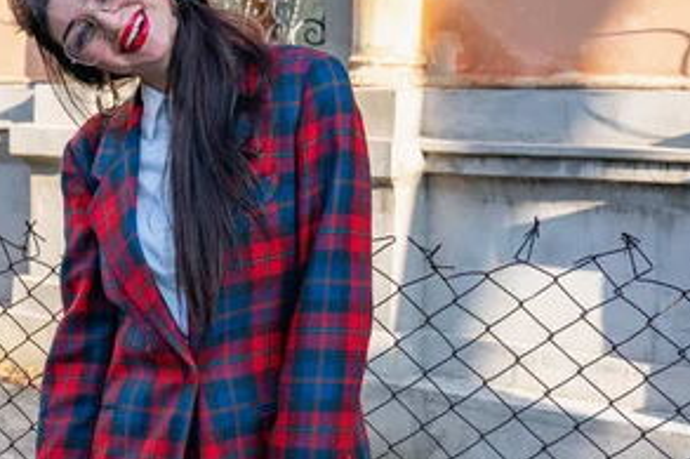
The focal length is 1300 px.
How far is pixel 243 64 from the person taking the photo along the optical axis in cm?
187

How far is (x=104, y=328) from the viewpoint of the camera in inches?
78.8

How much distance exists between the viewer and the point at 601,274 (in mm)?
5331

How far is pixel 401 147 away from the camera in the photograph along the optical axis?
5604 mm

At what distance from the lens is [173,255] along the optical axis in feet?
6.06

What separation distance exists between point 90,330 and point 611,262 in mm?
3617

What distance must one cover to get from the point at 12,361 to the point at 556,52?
347cm

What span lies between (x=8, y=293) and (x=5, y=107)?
110 centimetres

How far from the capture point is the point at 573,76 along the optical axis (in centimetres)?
548

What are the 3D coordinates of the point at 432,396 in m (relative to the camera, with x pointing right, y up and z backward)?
(0.37, -0.71, -5.50)

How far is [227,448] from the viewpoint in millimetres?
1790

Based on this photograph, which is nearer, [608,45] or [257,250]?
[257,250]

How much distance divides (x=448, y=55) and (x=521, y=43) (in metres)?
0.39

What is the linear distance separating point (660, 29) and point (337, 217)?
377 cm

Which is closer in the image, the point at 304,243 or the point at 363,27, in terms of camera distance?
the point at 304,243

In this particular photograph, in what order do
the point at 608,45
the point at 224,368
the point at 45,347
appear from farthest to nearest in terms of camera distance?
the point at 45,347 > the point at 608,45 > the point at 224,368

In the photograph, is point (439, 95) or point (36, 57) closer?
point (439, 95)

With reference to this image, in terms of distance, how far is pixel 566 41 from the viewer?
5491 mm

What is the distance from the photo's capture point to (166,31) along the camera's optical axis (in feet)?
6.17

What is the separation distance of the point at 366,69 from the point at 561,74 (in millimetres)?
890

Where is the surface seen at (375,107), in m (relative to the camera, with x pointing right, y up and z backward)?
(0.14, 0.54, -5.73)

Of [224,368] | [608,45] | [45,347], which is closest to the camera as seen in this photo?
[224,368]

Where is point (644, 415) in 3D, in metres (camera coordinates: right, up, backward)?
(1.17, -0.73, -5.07)
